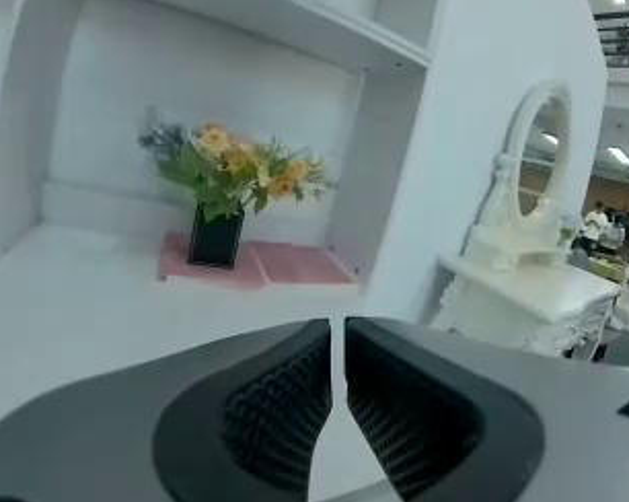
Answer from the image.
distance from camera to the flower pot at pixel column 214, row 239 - 55.6 centimetres.
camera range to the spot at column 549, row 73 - 105.4 centimetres.
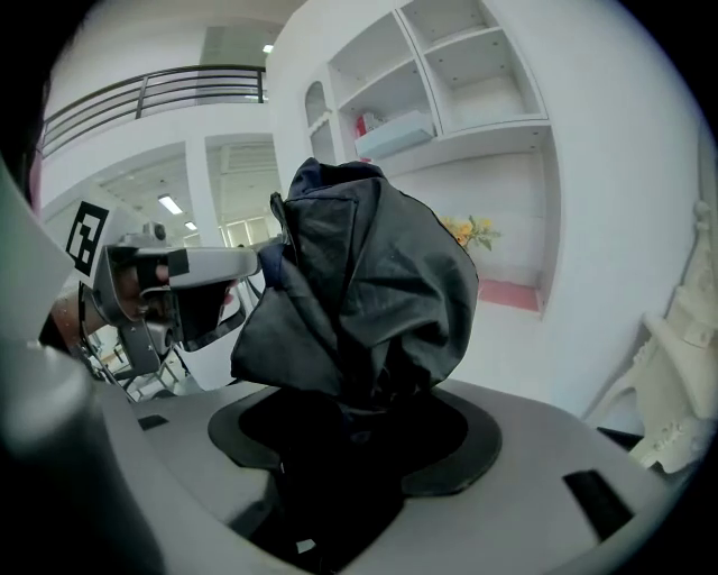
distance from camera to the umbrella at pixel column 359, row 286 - 7.4 centimetres.
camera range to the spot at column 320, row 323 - 7.7 centimetres.
